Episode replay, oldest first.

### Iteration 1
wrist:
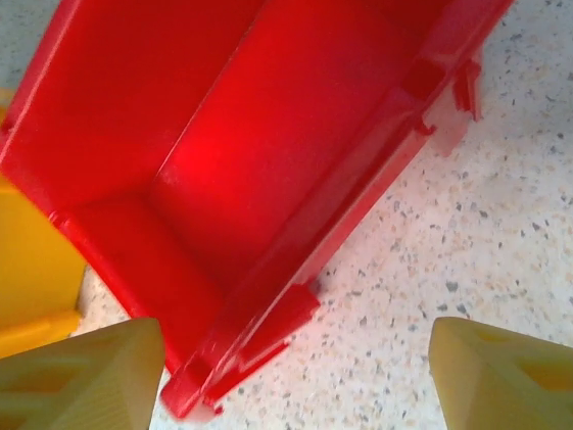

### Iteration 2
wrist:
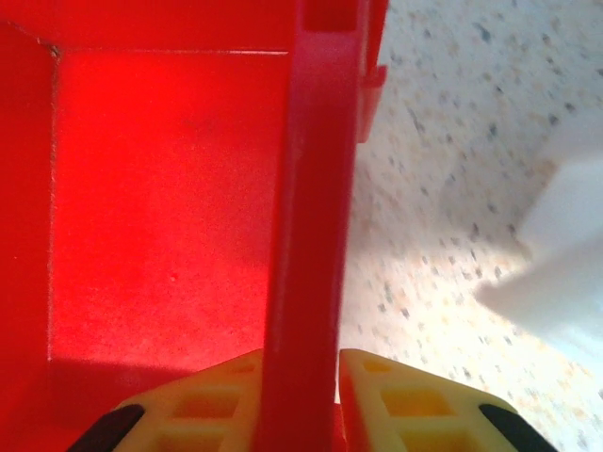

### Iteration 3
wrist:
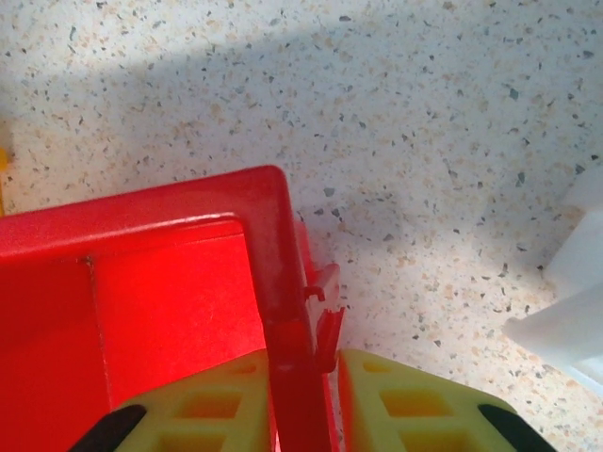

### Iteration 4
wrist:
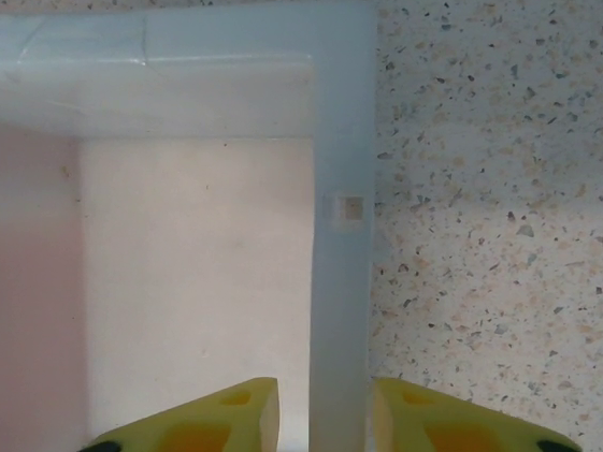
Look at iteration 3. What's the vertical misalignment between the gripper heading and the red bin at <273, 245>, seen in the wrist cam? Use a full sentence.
Relative to where the jaws point in the wrist view, the red bin at <273, 245> is 3.8cm up.
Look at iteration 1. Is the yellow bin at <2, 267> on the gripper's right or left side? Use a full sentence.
Relative to my fingers, the yellow bin at <2, 267> is on my left.
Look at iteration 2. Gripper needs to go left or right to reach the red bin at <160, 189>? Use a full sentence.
Horizontally, the red bin at <160, 189> is offset from the gripper to the left.
